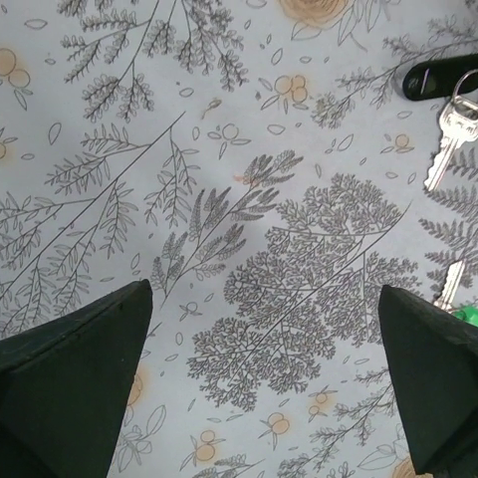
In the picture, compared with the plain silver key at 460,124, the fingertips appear lower.
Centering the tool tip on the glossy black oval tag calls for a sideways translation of 8.9 cm right.
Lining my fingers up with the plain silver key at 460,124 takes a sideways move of 11.0 cm right.
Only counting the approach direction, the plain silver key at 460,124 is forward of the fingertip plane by 12.3 cm.
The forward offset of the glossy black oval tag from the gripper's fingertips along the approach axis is 12.8 cm.
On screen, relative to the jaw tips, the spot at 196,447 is lower.
